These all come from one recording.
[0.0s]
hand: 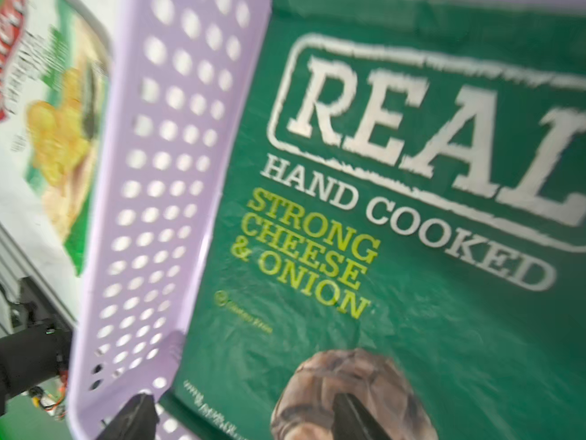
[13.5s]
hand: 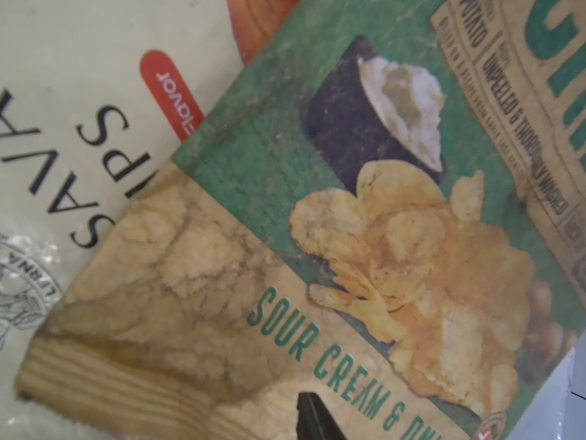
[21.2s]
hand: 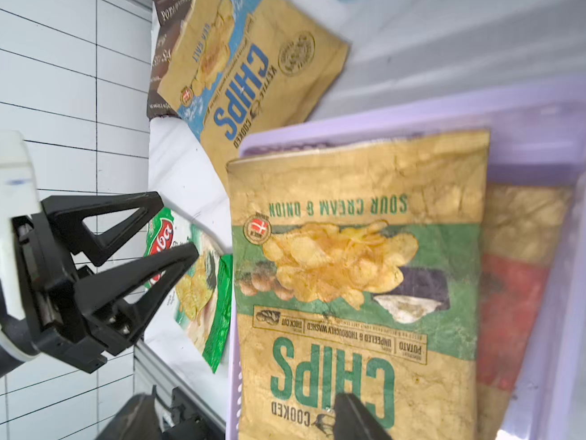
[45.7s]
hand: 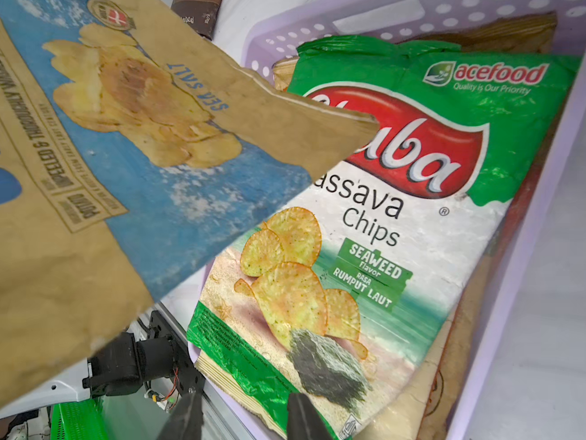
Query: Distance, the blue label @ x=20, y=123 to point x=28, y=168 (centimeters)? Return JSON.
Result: {"result_cm": 2.0}
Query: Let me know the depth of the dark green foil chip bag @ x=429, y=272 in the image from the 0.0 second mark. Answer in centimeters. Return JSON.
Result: {"result_cm": 14.0}
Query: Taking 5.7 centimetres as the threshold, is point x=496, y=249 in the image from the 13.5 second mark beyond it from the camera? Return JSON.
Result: {"result": true}
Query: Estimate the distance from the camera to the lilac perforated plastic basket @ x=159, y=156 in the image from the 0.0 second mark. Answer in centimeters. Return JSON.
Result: {"result_cm": 14.4}
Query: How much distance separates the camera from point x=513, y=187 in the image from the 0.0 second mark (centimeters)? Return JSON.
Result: {"result_cm": 13.0}
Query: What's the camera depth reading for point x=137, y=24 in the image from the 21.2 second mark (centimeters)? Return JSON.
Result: {"result_cm": 64.5}
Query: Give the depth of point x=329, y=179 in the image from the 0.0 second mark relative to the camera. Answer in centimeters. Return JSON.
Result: {"result_cm": 15.4}
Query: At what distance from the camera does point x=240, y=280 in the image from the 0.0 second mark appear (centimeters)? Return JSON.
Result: {"result_cm": 16.3}
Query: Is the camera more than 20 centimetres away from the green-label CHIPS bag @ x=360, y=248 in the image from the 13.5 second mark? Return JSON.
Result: {"result": false}
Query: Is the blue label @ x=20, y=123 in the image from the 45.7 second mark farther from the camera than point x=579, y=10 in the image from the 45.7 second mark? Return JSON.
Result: {"result": false}
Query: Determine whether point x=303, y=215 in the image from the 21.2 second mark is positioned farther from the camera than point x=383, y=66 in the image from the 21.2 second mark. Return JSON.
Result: {"result": false}
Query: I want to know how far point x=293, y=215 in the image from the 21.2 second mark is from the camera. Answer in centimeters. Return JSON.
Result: {"result_cm": 25.1}
